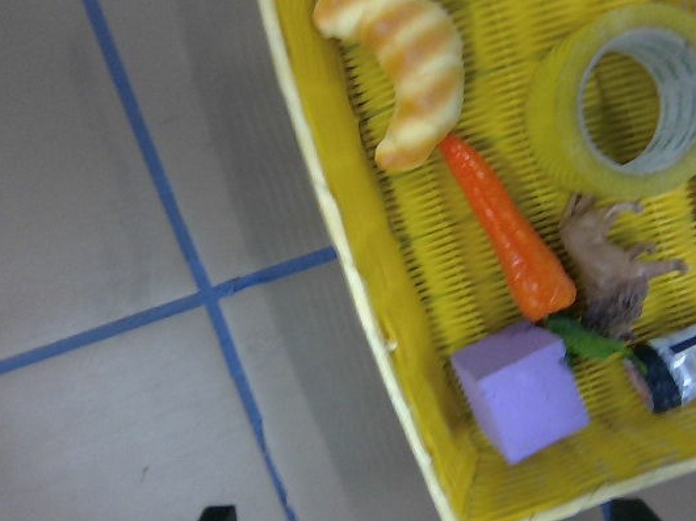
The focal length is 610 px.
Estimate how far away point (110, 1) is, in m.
0.39
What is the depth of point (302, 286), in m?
0.44
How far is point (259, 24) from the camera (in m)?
0.40
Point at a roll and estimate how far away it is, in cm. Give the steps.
Position in the image: (667, 40)
Endpoints: (627, 7), (627, 198)
Size in the image = 198 - 7 = 191 px
Physical size ~ 11.0 cm
Depth = focal length * physical size / size in the image = 610 * 11.0 / 191 = 35.1 cm
